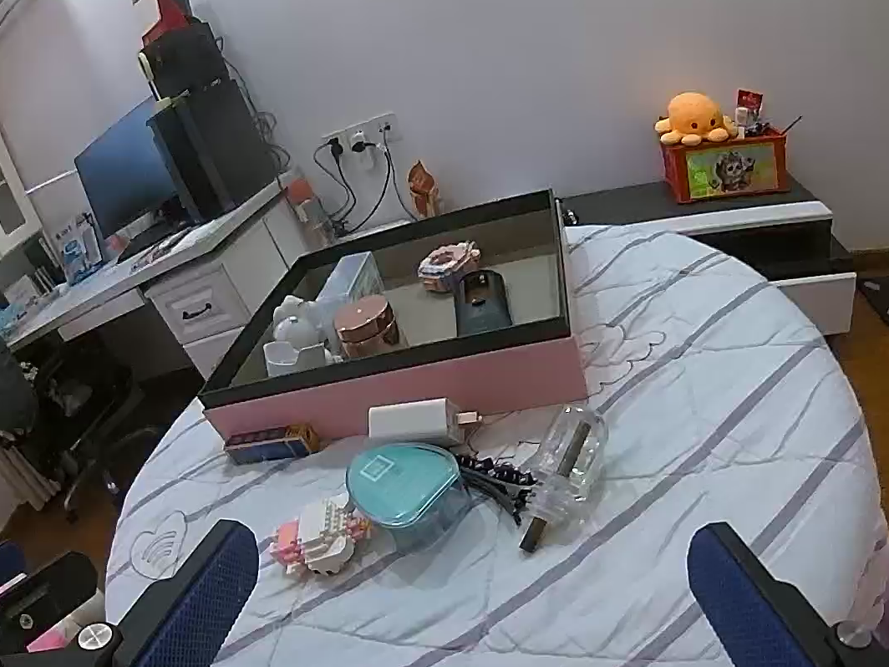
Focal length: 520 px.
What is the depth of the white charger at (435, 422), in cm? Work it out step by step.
Physical span ≈ 6.7 cm
Endpoints: (368, 422), (478, 422)
Span in pixels = 478 − 368 = 110 px
Distance from the camera = focal length × physical span ÷ span in pixels = 520 × 6.7 ÷ 110 = 31.7 cm
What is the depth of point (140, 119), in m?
1.271
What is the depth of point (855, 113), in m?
1.086
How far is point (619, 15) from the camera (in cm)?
109.7
